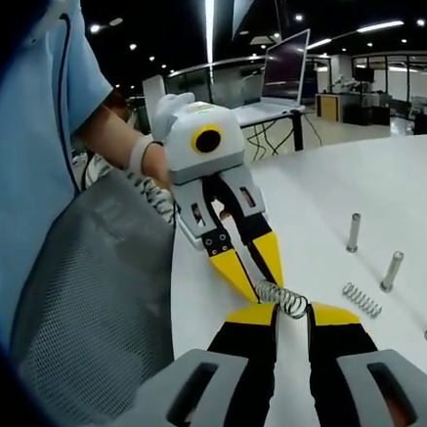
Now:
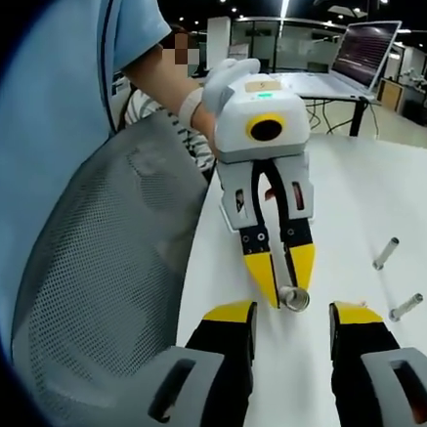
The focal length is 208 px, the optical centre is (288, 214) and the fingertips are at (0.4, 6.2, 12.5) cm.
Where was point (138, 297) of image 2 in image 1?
[130, 344]
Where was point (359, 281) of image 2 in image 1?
[336, 266]
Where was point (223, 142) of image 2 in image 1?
[173, 161]
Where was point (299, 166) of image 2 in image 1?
[243, 174]
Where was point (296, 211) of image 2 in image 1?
[249, 209]
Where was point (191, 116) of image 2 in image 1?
[141, 161]
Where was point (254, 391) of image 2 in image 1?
[274, 394]
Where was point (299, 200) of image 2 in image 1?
[250, 201]
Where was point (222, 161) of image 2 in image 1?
[175, 183]
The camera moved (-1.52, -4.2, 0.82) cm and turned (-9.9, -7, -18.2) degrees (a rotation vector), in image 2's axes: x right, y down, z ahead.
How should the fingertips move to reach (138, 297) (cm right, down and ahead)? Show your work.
In image 1: (130, 344)
Lens distortion: significant, but it mostly cancels in the depth
With the camera's turn undone = (130, 344) rotated by (9.9, 7, 18.2) degrees = (153, 248)
Shift in y = 248 - 297 = -49 px
Pixels from centre = 248 - 214 = 34 px
Depth = (focal length * move down - pixels from centre * move ahead) / shift = (208 * (-4.2) - 34 * 0.82) / (-49) = (-873.6 - 27.88) / (-49) = -901.48 / (-49) = 18.4 cm
Right of the camera: about -17.9 cm
Down from the camera: about 9.9 cm
From the fingertips = (right, down, depth) - fingertips = (-17.9, 9.9, 18.4) - (0.4, 6.2, 12.5) = (-18.3, 3.7, 5.9) cm
Between the fingers? no
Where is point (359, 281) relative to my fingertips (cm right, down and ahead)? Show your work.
In image 1: (336, 266)
Lens distortion: too large to triangulate
Estimated depth: about 25.3 cm
Right of the camera: about 9.3 cm
Down from the camera: about 8.9 cm
From the fingertips = (right, down, depth) - fingertips = (9.3, 8.9, 25.3) - (0.4, 6.2, 12.5) = (8.9, 2.7, 12.8) cm
Between the fingers? no
